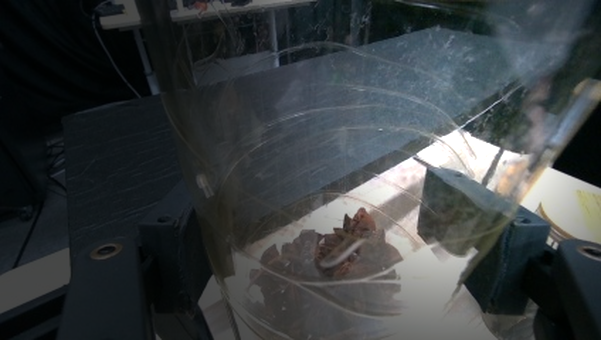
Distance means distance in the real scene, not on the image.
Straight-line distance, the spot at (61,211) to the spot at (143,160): 1.542 metres.
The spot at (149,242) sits 0.070 metres from the camera.
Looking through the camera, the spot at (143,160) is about 0.195 metres away.
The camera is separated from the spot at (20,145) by 1.392 metres.
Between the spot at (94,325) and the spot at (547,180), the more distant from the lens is the spot at (547,180).
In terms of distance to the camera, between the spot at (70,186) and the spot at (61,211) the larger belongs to the spot at (61,211).
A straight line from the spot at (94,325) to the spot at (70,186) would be 0.164 metres long.
